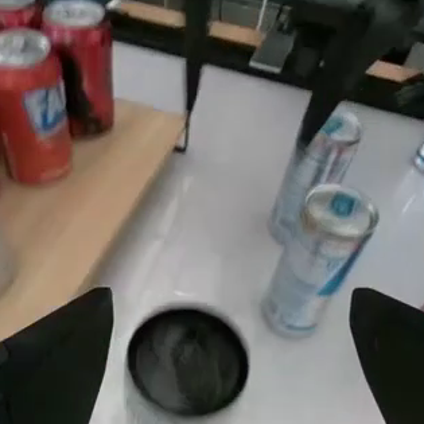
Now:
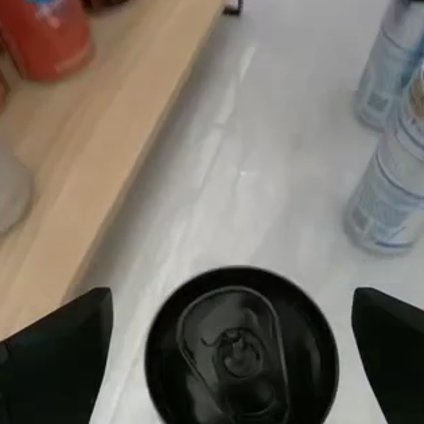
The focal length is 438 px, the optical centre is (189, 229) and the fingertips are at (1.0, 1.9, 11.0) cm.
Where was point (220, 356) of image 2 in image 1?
[177, 354]
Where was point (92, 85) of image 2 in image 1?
[67, 191]
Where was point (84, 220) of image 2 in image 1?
[56, 293]
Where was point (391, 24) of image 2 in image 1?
[292, 171]
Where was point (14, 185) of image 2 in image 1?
[5, 260]
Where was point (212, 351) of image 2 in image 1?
[171, 351]
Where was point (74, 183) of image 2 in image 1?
[50, 264]
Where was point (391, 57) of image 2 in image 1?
[293, 193]
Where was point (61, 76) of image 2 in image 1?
[44, 182]
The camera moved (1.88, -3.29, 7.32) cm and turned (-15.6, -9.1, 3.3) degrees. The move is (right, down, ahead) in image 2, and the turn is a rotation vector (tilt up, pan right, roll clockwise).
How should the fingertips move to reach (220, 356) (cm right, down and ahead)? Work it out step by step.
Match in image 1: (177, 354)
Lens distortion: small
With the camera's turn undone = (177, 354) rotated by (15.6, 9.1, -3.3) degrees = (250, 230)
Parallax in y = 230 - 356 = -126 px
Pixels from centre = 230 - 229 = 1 px
Depth = (focal length × move down - pixels from centre × move ahead) / parallax = (438 × (-3.29) - 1 × 7.32) / (-126) = (-1441.02 - 7.32) / (-126) = -1448.34 / (-126) = 11.5 cm
Right of the camera = (x - centre x) × depth / focal length = (220 - 189) × 11.5 / 438 = 0.8 cm
Down from the camera = (y - centre y) × depth / focal length = (356 - 229) × 11.5 / 438 = 3.3 cm
From the fingertips = (right, down, depth) - fingertips = (0.8, 3.3, 11.5) - (1.0, 1.9, 11.0) = (-0.2, 1.4, 0.5) cm
Between the fingers? maybe
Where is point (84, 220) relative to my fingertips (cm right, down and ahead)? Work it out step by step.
Match in image 1: (56, 293)
Lens distortion: small
With the camera's turn undone = (56, 293) rotated by (15.6, 9.1, -3.3) degrees = (130, 178)
Parallax in x = 130 - 84 = 46 px
Pixels from centre = 130 - 189 = -59 px
Depth = (focal length × move right - pixels from centre × move ahead) / parallax = (438 × 1.88 - (-59) × 7.32) / 46 = (823.44 - (-431.88)) / 46 = 1255.32 / 46 = 27.3 cm
Right of the camera = (x - centre x) × depth / focal length = (84 - 189) × 27.3 / 438 = -6.5 cm
Down from the camera = (y - centre y) × depth / focal length = (220 - 229) × 27.3 / 438 = -0.6 cm
From the fingertips = (right, down, depth) - fingertips = (-6.5, -0.6, 27.3) - (1.0, 1.9, 11.0) = (-7.5, -2.5, 16.3) cm
Between the fingers? no
